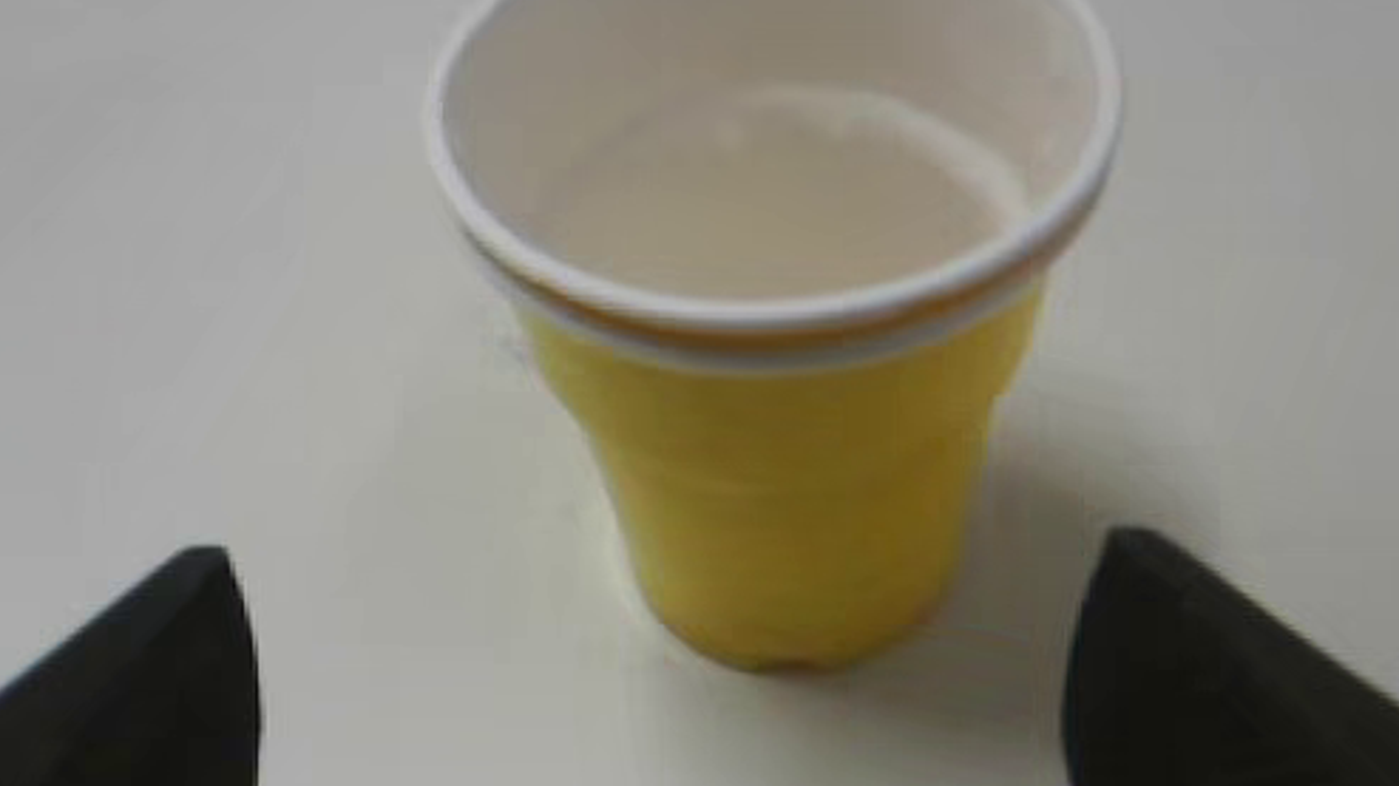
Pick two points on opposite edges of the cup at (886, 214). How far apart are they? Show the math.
Physical size ~ 6.1 cm
Edge pixels: (552, 382), (1118, 99)
Apparent size = sqrt((1118 - 552)**2 + (382 - 99)**2) = 633 px
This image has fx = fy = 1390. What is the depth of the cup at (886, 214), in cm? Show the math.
Distance = focal length * physical size / apparent size = 1390 * 6.1 / 633 = 13.4 cm
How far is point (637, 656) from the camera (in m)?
0.188
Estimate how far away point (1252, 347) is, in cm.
21.2
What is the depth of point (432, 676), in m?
0.189
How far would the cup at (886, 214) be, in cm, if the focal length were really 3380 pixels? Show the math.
Distance = focal length * physical size / apparent size = 3380 * 6.1 / 633 = 32.6 cm
